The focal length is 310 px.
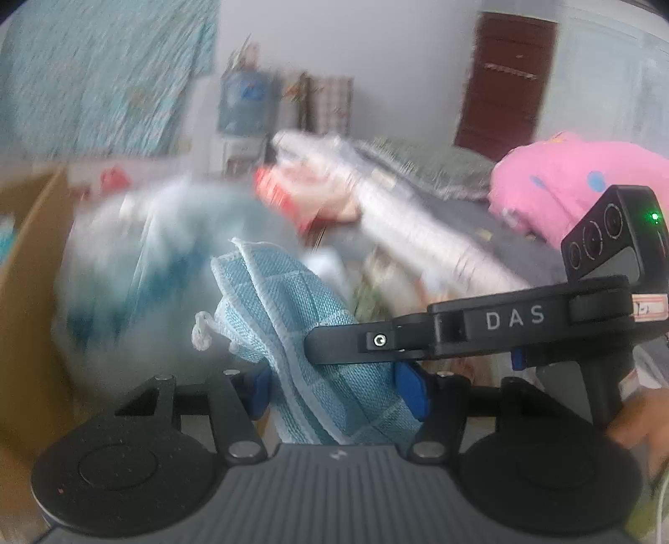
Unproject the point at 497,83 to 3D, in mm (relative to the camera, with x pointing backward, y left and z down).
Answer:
(-2095, -1396, -1799)

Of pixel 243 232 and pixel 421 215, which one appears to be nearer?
pixel 243 232

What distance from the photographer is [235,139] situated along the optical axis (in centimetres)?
147.9

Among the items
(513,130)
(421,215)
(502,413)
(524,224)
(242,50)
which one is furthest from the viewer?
(513,130)

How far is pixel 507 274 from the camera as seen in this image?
337 millimetres

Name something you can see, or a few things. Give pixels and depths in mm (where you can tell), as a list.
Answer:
- light blue checked cloth (288, 317): 135 mm
- brown door (506, 79): 2017 mm
- cardboard box (25, 268)
- long silvery wrapped roll (401, 218): 417 mm

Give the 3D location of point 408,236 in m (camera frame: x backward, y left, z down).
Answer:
(-0.401, -0.089, -0.066)

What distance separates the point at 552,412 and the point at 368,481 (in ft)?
0.19

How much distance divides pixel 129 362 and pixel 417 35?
2644 millimetres

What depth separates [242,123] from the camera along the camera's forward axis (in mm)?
1460

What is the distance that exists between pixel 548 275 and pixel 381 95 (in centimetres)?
205.8

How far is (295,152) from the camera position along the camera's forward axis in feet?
1.92

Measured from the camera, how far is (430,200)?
53.0 cm

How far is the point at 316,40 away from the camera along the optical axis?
148.9 centimetres

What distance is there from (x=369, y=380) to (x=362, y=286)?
0.15 metres

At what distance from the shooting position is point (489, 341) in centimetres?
8.1

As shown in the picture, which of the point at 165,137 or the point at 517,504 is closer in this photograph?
the point at 517,504

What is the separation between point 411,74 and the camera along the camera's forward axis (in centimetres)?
197.5
